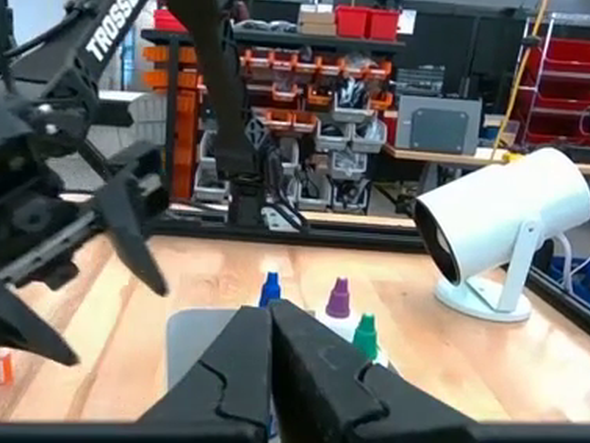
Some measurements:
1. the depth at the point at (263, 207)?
75.2 centimeters
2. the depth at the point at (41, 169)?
28.5 centimeters
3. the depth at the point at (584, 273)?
275.8 centimeters
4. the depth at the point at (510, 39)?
471.0 centimeters
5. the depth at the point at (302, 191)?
237.7 centimeters
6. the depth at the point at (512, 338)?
55.2 centimeters
